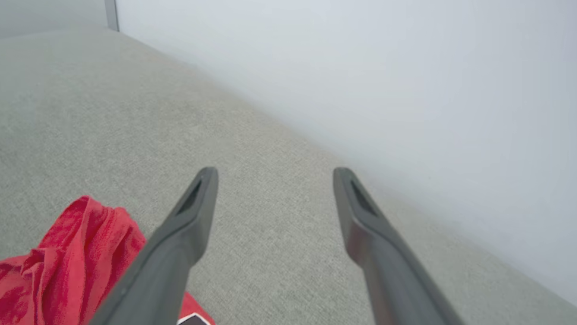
- the point at <196, 18> camera distance: 69.8 cm
- real distance the point at <28, 18> to the point at <457, 52>: 97.1 cm
- further back: the point at <28, 18> or the point at <261, 171>: the point at <28, 18>
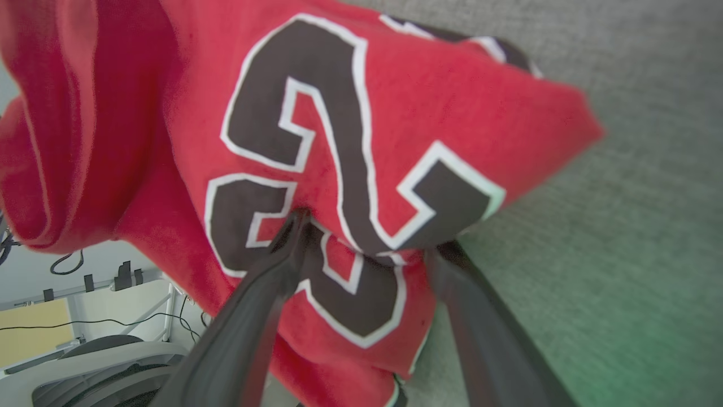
- the point at <531, 226> camera distance: 7.0 cm
- real distance the point at <611, 249> to the point at <584, 366>: 3.2 cm
